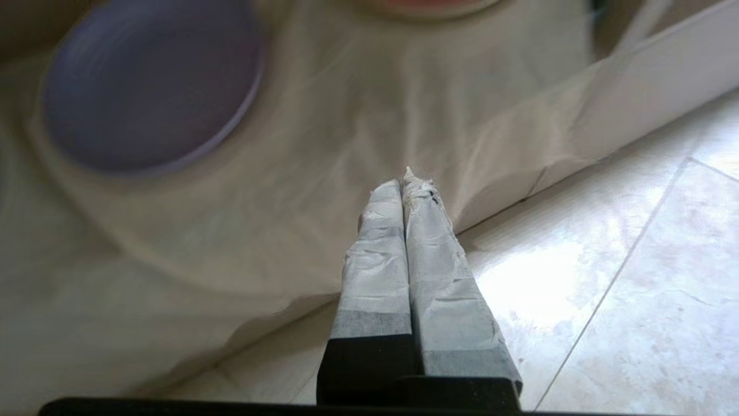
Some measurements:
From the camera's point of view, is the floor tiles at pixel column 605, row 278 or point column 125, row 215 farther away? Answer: floor tiles at pixel column 605, row 278
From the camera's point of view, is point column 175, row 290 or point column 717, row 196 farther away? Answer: point column 717, row 196
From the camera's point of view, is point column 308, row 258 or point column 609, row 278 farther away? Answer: point column 609, row 278
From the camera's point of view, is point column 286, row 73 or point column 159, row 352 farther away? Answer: point column 159, row 352
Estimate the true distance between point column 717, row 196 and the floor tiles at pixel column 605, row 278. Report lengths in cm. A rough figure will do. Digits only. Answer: 30
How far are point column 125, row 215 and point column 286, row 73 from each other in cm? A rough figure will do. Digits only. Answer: 17
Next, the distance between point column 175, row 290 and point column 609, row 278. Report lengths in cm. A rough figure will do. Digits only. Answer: 72
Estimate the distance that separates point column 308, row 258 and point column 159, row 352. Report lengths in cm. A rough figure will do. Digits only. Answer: 23
